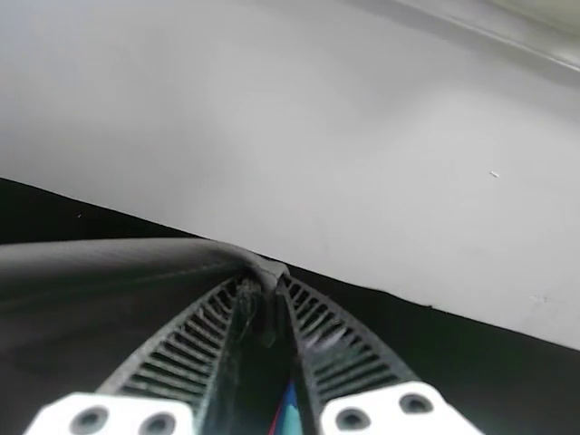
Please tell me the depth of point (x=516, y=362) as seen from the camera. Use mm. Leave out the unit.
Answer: 371
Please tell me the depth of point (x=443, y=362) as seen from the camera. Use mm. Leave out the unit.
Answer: 353
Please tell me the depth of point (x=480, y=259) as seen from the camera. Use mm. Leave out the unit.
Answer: 366
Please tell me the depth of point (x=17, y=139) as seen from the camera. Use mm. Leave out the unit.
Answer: 340
